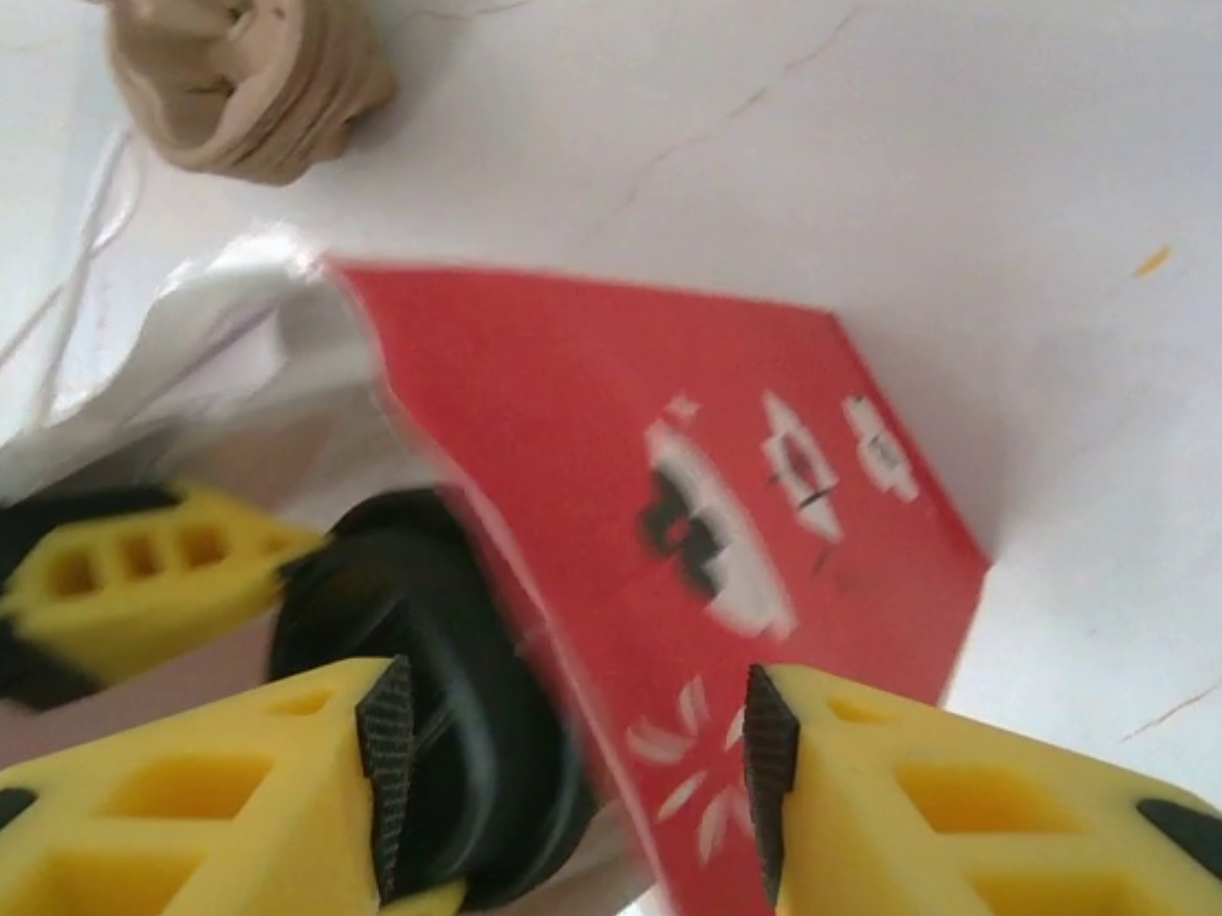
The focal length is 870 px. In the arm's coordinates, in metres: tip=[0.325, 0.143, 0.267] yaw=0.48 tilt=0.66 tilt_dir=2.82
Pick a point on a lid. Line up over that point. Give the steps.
Lid: at (428, 679)
Where the gripper would land: (734, 594)
Error right in the image ≈ -0.058 m
Error up in the image ≈ -0.023 m
Image right, in the arm's axes = (cos(yaw), sin(yaw)) = (cos(0.48), sin(0.48)) = (0.887, 0.462)
Image up, in the arm's axes = (-sin(yaw), cos(yaw)) = (-0.462, 0.887)
Move = error right · image right + error up · image up = -0.058 · (0.887, 0.462) + (-0.023) · (-0.462, 0.887) = (-0.041, -0.047) m
Goal = tip + move = (0.325, 0.143) + (-0.041, -0.047) = (0.284, 0.096) m
Distance to move = √((-0.041)² + (-0.047)²) = 0.062 m
Lined up to begin with (within 0.02 m)? 0.062 ≥ 0.02, so no
